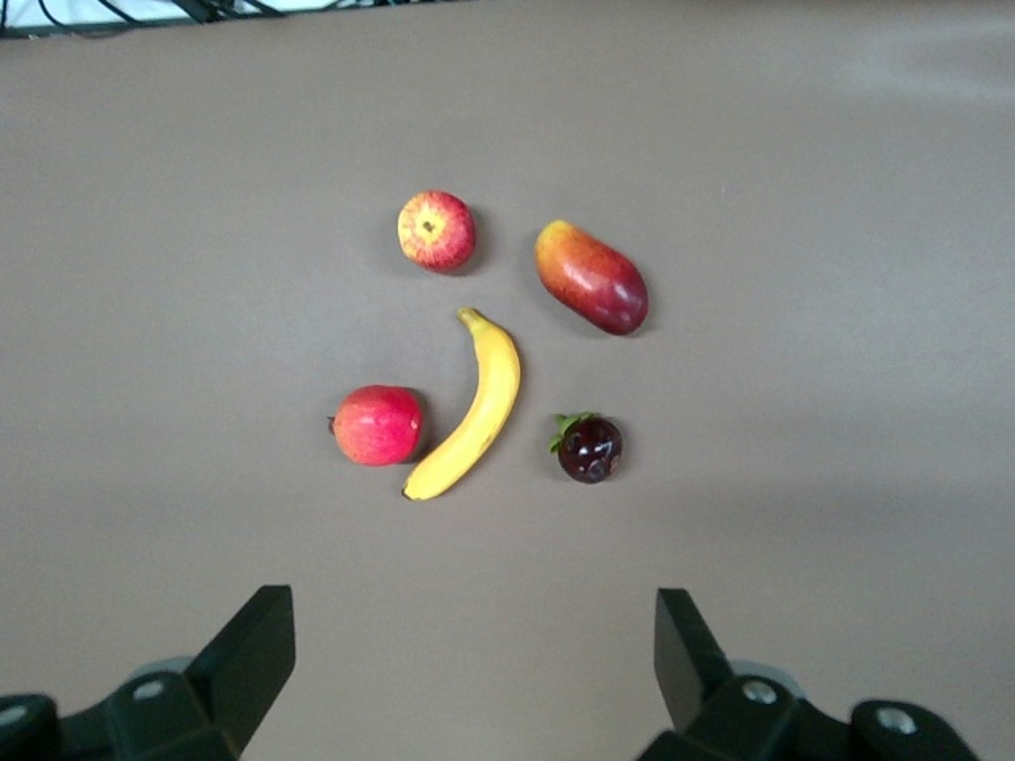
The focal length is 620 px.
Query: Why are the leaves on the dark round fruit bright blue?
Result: They're green, not blue
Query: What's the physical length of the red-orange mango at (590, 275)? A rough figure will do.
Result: I'd say 12 centimeters.
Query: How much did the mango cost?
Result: I can't tell from the photo
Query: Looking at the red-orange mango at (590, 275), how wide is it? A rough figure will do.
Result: I'd put it at 6 centimeters.
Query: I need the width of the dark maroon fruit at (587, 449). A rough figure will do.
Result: Approximately 6 centimeters.
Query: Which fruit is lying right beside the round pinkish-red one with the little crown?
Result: The banana
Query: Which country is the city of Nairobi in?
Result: Kenya
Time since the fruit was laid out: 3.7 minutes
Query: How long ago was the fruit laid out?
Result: 3.7 minutes
